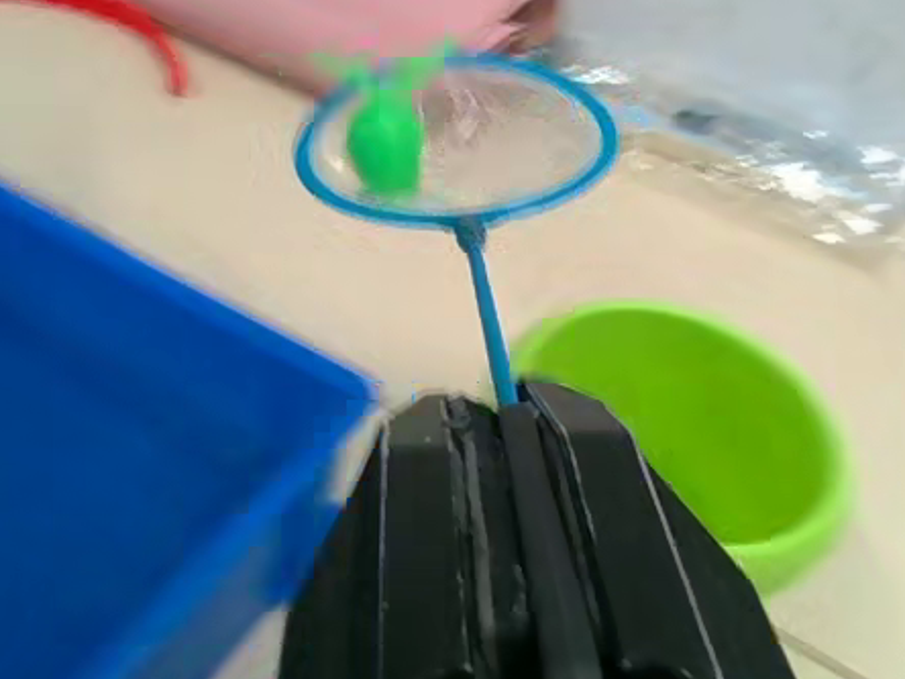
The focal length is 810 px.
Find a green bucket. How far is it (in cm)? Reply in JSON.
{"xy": [663, 382], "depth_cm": 29.0}
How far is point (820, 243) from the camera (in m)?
0.523
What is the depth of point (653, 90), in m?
0.632
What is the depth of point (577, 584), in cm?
6.2
